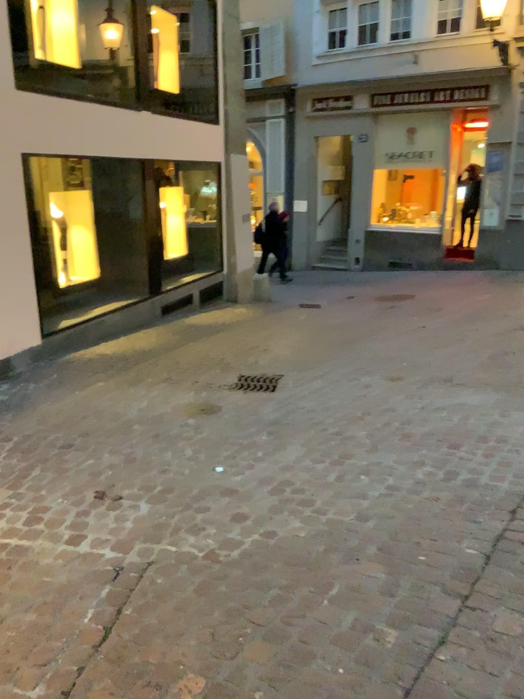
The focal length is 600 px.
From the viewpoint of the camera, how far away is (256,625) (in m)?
2.06

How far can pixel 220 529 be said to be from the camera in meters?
2.72

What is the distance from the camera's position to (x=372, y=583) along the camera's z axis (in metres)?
2.25

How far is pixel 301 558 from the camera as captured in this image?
246 centimetres

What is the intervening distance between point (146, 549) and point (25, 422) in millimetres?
1889

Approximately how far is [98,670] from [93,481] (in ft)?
4.62

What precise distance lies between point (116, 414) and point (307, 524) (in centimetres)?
199

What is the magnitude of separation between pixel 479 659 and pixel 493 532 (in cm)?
78

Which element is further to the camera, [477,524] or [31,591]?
[477,524]

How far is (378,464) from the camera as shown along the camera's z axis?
10.9 feet

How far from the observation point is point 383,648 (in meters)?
1.92

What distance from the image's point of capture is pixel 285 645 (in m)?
1.96

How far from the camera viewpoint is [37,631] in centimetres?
207

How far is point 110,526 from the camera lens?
2757mm

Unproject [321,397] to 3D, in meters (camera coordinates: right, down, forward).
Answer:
(0.46, 0.37, 4.62)

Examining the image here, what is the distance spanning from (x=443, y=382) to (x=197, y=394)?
195 cm

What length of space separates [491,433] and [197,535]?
1981 millimetres

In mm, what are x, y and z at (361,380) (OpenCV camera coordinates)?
(823, 255, 4980)

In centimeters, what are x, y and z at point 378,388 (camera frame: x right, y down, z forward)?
(91, 31, 473)
